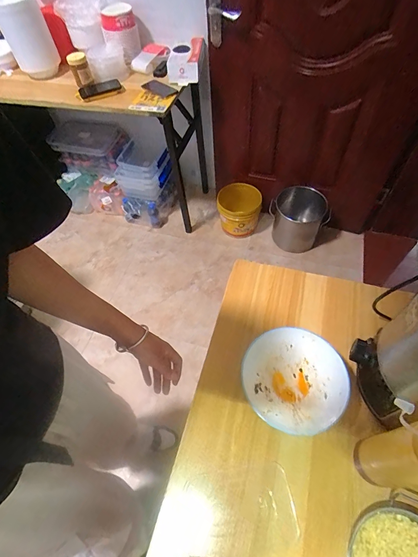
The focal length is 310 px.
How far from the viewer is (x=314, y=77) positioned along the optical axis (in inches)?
46.66

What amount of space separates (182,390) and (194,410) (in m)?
0.796

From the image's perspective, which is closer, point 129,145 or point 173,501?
point 173,501

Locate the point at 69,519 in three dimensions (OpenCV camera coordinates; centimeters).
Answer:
(-23.8, 41.1, 52.4)

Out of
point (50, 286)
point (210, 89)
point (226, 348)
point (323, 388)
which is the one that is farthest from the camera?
point (210, 89)

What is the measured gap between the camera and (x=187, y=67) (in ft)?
4.025

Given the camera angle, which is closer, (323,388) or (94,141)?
(323,388)

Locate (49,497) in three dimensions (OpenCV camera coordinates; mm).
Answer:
(-240, 332, 464)

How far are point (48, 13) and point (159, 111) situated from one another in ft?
2.430

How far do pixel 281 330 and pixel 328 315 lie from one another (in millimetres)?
138

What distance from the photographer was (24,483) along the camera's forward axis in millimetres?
411

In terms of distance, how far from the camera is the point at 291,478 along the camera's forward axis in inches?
18.61

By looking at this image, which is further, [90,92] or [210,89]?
[210,89]

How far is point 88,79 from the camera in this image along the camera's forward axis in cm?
122.6

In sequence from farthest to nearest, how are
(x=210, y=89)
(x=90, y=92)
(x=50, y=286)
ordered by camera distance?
(x=210, y=89) > (x=90, y=92) > (x=50, y=286)

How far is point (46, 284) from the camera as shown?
1.469ft

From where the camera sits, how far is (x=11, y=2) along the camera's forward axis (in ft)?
4.025

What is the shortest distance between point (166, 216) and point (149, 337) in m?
1.404

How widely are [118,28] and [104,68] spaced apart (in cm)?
18.0

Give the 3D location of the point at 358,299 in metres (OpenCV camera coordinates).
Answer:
(0.306, 0.043, 0.626)

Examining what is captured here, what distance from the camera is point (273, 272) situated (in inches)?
27.06

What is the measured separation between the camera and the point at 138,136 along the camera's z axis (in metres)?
1.670

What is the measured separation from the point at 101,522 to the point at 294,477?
422 mm
